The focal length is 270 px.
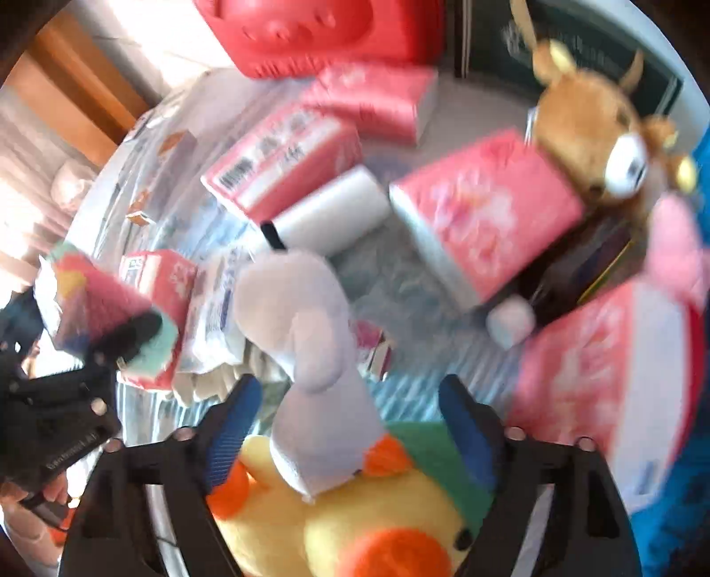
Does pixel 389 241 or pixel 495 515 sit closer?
pixel 495 515

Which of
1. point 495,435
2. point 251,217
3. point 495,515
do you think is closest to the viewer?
point 495,515

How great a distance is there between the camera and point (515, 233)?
12.9 cm

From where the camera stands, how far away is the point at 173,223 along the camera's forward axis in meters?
0.244

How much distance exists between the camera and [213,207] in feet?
0.768

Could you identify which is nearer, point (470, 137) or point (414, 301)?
point (414, 301)

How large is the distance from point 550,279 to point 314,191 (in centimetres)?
18.4

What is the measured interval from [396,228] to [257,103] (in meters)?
0.276

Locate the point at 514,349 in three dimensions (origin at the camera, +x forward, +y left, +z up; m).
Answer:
(0.152, -0.106, -0.030)

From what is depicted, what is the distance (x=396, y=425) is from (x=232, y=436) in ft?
0.334

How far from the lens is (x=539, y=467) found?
0.175 ft

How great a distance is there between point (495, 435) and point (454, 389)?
2.8 cm

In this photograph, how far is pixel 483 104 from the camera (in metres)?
0.211

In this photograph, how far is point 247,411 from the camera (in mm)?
98

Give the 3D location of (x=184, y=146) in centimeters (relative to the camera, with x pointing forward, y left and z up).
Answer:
(28.8, 23.3, 22.0)

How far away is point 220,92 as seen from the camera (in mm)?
318

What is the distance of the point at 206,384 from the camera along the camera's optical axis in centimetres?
18.7
